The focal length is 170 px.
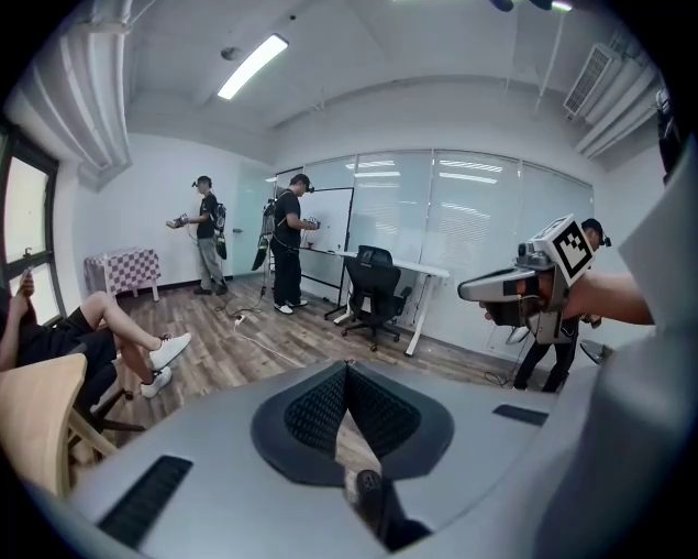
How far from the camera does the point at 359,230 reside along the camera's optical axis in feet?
7.45

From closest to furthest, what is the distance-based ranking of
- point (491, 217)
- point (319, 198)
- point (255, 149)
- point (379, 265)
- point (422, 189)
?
point (379, 265) < point (491, 217) < point (422, 189) < point (319, 198) < point (255, 149)

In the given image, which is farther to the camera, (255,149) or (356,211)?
(255,149)

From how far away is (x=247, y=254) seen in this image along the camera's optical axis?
3.10 m

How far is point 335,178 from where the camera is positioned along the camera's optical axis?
92.58 inches

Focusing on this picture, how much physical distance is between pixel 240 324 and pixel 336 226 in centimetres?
167.1

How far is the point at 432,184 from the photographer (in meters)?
1.72

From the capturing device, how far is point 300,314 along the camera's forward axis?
2.13m

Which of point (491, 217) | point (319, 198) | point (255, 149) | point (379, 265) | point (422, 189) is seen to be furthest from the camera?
point (255, 149)

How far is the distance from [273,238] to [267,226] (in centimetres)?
15.1

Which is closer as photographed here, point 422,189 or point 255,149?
point 422,189

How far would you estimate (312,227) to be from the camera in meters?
1.82

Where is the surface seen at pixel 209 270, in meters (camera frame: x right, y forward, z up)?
(-2.143, 2.101, 0.152)

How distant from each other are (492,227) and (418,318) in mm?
1325

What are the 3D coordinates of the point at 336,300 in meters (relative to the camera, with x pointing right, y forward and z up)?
(-0.194, 2.632, -0.345)

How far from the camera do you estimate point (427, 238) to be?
185.6 centimetres

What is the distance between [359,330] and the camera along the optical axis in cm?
194.1

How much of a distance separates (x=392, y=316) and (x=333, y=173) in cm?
228.7

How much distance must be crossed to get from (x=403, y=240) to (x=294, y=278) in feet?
4.83

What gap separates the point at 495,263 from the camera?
149.8 cm

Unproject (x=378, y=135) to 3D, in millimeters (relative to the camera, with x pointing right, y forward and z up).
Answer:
(425, 1907, 2027)

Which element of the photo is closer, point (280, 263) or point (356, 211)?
point (280, 263)

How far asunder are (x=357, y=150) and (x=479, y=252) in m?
2.15
